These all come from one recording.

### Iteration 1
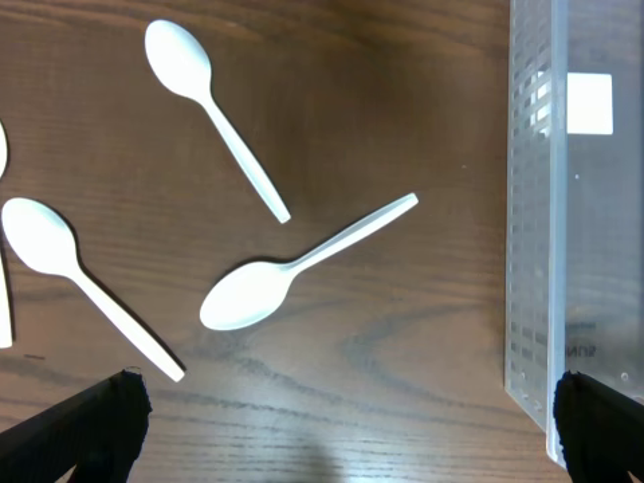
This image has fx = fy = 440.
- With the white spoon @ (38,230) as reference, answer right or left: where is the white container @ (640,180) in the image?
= right

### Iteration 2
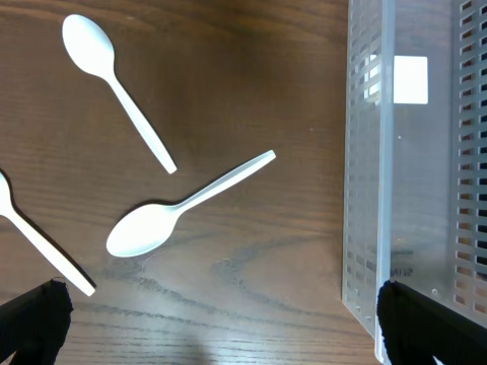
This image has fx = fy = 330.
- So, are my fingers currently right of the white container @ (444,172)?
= No
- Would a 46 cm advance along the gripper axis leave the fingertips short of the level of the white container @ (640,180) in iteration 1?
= No
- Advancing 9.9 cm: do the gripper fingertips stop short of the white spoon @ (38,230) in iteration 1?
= Yes
